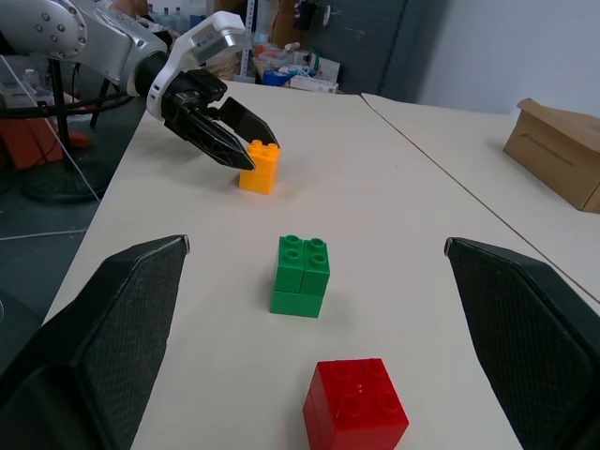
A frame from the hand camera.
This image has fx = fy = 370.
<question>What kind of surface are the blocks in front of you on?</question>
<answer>They are on a white tabletop.</answer>
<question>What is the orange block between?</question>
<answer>The other robot arm's gripper fingers</answer>
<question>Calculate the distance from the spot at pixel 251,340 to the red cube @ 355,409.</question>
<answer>3.2 in.</answer>
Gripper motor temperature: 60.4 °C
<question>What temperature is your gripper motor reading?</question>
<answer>My gripper motor is reading 60.4 °C.</answer>
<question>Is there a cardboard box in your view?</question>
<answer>Yes, there is a cardboard box in view.</answer>
